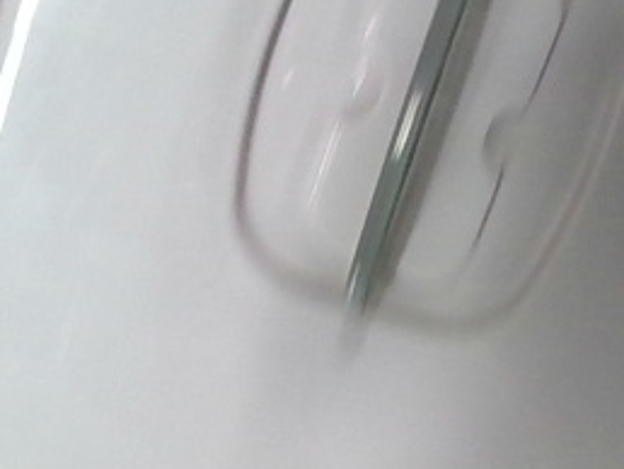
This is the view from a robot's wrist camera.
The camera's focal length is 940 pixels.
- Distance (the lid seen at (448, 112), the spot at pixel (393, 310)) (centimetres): 6.2
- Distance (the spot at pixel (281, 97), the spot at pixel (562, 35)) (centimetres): 8.5
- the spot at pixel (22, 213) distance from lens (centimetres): 28.4
